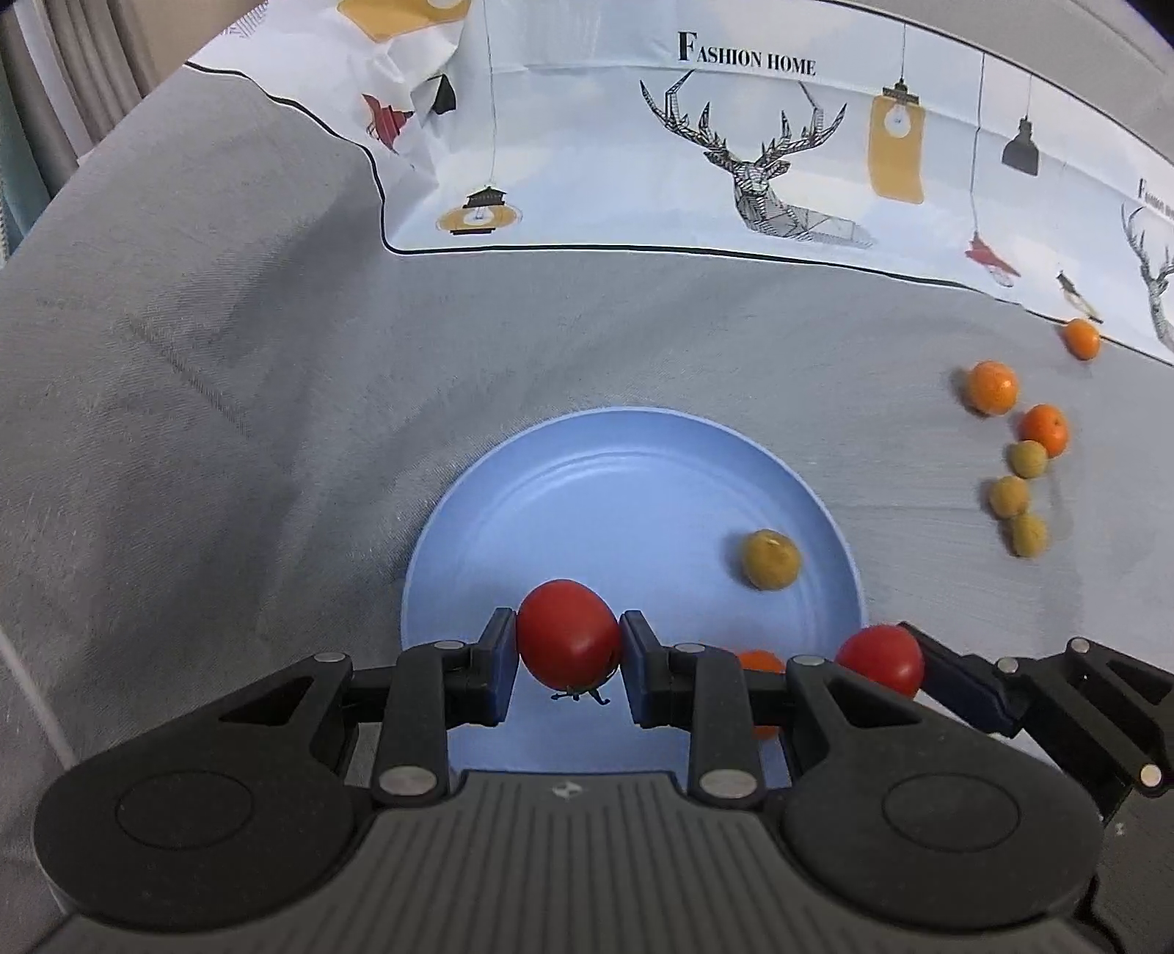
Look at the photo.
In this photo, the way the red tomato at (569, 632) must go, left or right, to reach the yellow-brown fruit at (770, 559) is right.
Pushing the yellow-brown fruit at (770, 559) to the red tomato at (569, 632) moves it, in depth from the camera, closer
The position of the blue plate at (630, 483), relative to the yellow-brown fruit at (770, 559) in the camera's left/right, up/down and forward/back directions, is 0.06 metres left, 0.03 metres up and 0.03 metres forward.
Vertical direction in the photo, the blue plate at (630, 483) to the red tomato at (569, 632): down.
